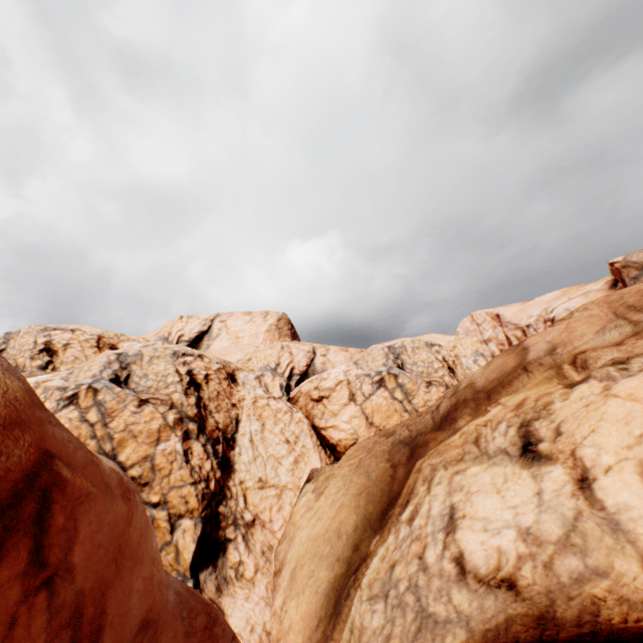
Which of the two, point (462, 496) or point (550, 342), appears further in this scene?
point (550, 342)

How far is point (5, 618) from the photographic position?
3.63 m

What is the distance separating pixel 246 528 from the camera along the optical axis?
24391 millimetres

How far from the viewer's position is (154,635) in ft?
19.3

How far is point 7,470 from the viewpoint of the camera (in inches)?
158

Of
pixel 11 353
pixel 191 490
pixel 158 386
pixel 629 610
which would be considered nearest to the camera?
pixel 629 610

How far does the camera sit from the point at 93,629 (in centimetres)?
477

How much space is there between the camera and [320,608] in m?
4.54

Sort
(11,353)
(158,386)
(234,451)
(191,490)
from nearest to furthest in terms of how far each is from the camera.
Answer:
(191,490)
(158,386)
(234,451)
(11,353)

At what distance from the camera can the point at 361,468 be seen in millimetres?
7059

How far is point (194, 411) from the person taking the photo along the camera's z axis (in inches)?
1035

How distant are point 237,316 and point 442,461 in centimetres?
7083

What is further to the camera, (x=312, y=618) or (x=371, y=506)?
(x=371, y=506)

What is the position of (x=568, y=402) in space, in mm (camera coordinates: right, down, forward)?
(4244, 1391, 5531)

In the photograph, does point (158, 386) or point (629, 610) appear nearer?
point (629, 610)

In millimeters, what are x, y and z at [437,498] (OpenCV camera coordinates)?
(1932, 2952, 5352)

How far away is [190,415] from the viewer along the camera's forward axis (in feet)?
85.4

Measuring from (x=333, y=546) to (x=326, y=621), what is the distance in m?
1.03

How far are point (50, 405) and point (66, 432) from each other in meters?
22.8

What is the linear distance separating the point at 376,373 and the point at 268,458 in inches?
590

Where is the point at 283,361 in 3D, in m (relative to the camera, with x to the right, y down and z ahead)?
(-4.56, 4.81, 38.94)

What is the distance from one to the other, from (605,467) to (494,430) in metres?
3.33

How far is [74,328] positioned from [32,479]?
75730 mm
